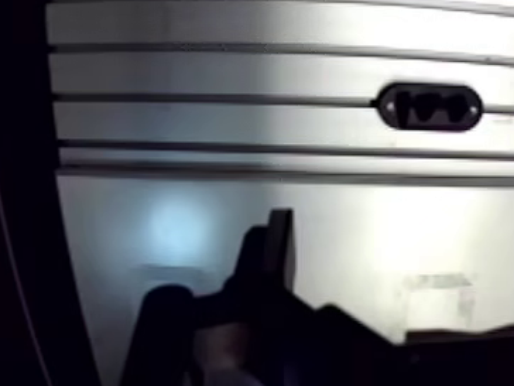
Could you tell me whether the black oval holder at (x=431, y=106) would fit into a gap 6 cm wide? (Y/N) Y
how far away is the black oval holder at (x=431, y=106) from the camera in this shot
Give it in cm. Approximately 50.2 cm.
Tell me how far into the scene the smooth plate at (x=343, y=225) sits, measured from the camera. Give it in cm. Estimated at 55.6 cm.
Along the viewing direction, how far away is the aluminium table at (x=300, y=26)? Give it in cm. It's 48.8 cm away.
